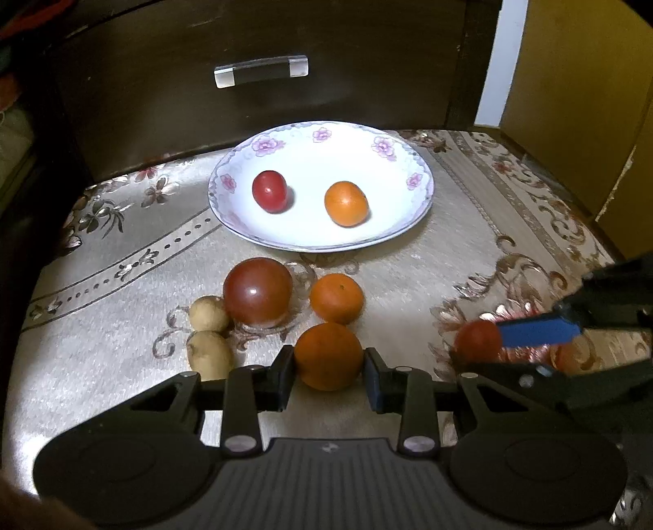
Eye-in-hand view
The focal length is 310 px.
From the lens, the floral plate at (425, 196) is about 8.4 in away.
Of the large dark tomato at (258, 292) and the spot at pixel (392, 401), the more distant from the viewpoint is the large dark tomato at (258, 292).
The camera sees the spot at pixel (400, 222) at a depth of 7.8 in.
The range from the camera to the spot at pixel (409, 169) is 9.6 in.
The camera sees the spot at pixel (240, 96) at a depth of 10.1 in.
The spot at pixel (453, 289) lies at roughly 7.8 in from the camera.
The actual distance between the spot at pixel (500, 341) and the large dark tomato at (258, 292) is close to 5.4 in.
